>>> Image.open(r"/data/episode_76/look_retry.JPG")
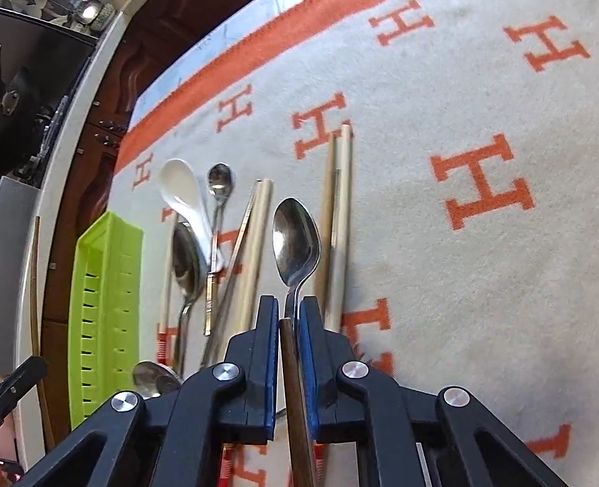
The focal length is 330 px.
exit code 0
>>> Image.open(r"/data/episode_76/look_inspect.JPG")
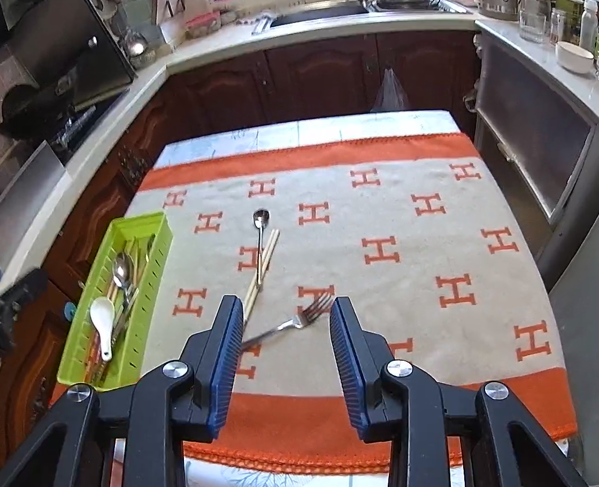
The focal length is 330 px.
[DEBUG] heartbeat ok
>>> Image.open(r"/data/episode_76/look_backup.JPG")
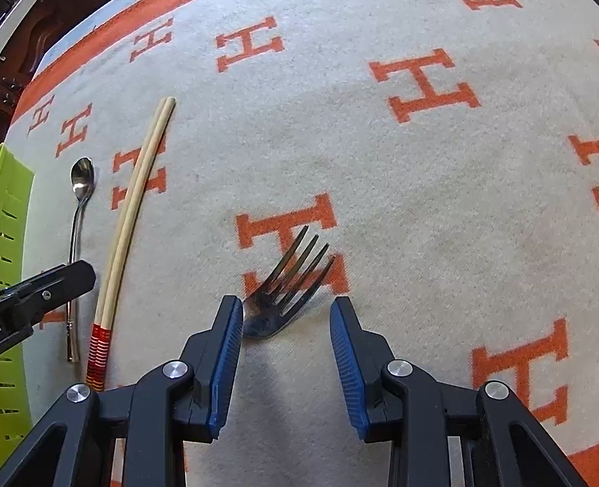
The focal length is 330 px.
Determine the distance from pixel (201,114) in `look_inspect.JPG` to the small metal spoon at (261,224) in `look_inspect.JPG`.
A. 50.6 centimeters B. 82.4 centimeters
B

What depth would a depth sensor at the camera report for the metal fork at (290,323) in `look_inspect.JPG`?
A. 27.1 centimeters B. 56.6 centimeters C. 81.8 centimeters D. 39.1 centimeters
D

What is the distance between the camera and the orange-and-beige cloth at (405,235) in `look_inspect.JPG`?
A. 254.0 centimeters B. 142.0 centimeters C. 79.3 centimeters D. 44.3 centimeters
D

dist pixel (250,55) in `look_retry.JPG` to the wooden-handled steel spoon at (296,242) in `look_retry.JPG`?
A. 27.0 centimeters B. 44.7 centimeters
A

